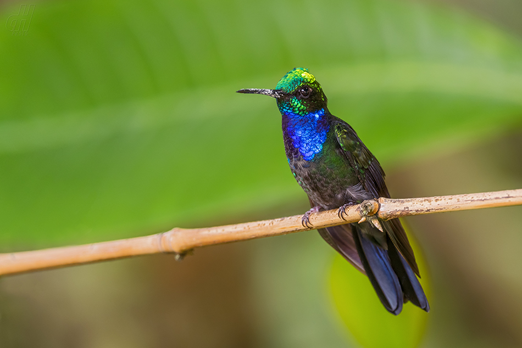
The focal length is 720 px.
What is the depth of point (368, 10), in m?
0.322
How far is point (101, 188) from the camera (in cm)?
29.8
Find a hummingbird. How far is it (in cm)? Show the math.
Position in the image: (343, 188)
Opposite edges: (283, 76), (426, 311)
Span in the image = sqrt((426 - 283)^2 + (311 - 76)^2) = 275 px
Real span ≈ 9.2 cm
Distance from the camera = focal length * real span / span in the image = 720 * 9.2 / 275 = 24.1 cm
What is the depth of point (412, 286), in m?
0.228
